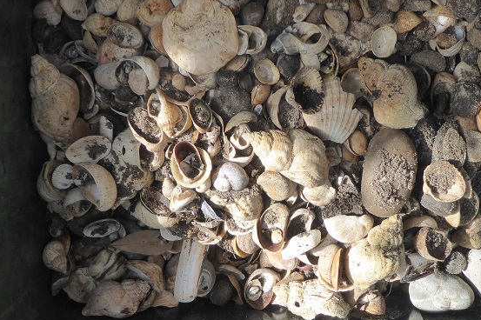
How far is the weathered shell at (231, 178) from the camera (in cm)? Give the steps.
Opposite edges: (212, 178), (249, 178)
True size ≈ 3.3 cm
Apparent size = 249 - 212 = 37 px
Focal length ≈ 920 px
Depth = focal length · true size / apparent size = 920 · 3.3 / 37 = 82.1 cm
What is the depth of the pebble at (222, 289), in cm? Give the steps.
Opposite edges: (220, 276), (220, 306)
True size ≈ 3.2 cm
Apparent size = 306 - 276 = 30 px
Depth = focal length · true size / apparent size = 920 · 3.2 / 30 = 98.1 cm
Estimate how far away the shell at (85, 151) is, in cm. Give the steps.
Opposite edges: (65, 151), (111, 148)
True size ≈ 4.3 cm
Apparent size = √((111 - 65)² + (151 - 148)²) = 46 px
Depth = focal length · true size / apparent size = 920 · 4.3 / 46 = 86.0 cm
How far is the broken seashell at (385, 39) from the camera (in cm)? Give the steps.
Opposite edges: (383, 25), (383, 58)
True size ≈ 3.4 cm
Apparent size = 58 - 25 = 33 px
Depth = focal length · true size / apparent size = 920 · 3.4 / 33 = 94.8 cm
